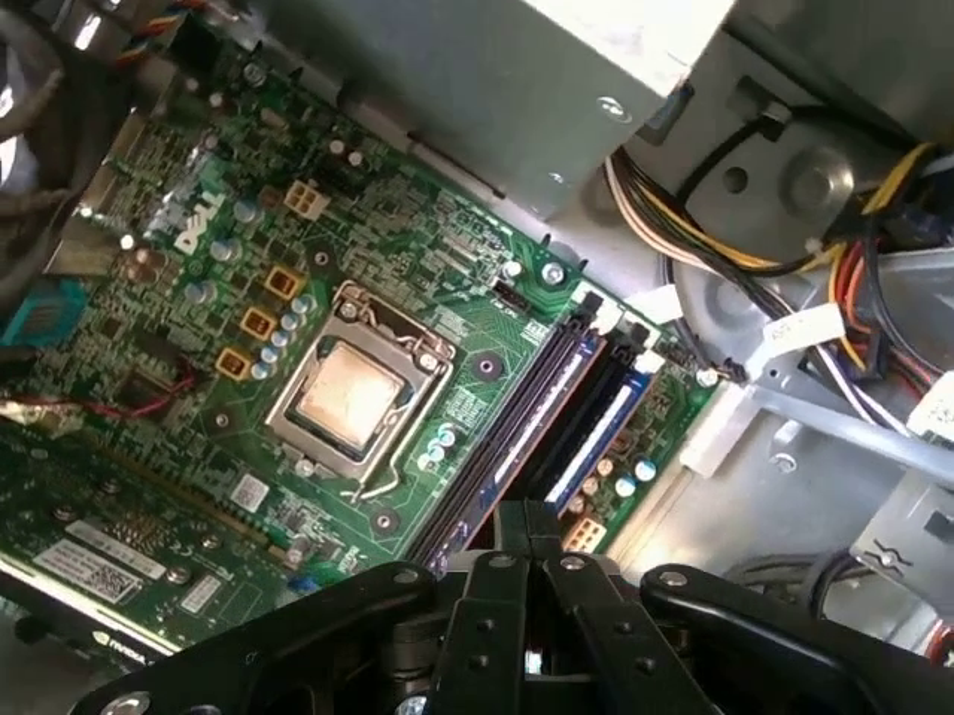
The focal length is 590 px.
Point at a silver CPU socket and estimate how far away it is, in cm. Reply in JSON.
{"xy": [368, 379], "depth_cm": 22.4}
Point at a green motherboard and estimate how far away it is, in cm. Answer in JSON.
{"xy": [309, 328], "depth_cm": 22.4}
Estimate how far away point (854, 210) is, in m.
0.202
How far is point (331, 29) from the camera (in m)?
0.157
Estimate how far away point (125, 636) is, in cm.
16.6
